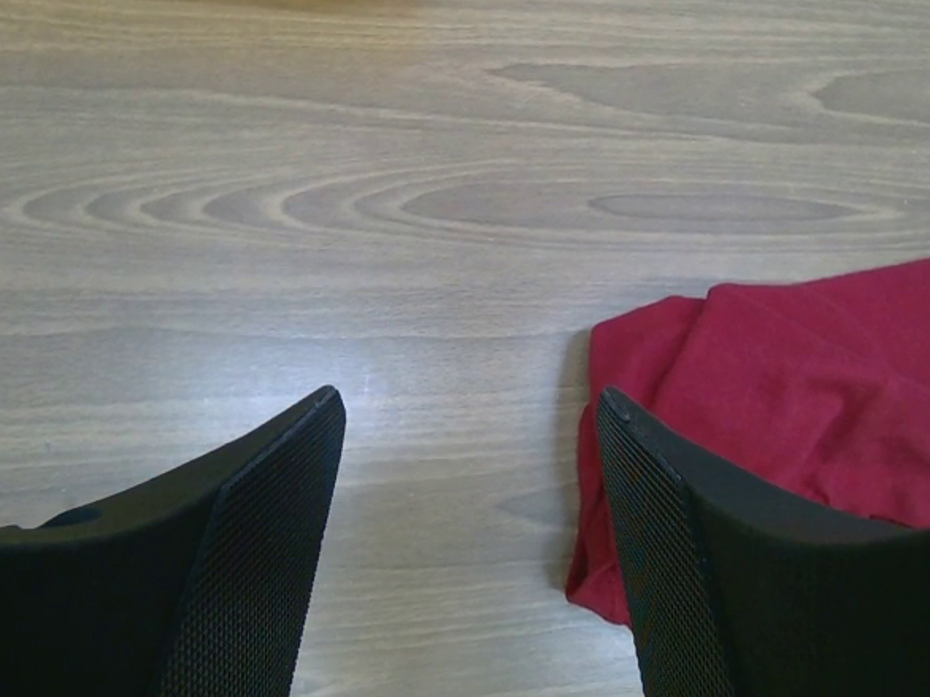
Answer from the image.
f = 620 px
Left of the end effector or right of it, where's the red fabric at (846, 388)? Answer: right
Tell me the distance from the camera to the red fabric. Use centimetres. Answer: 26.0 centimetres
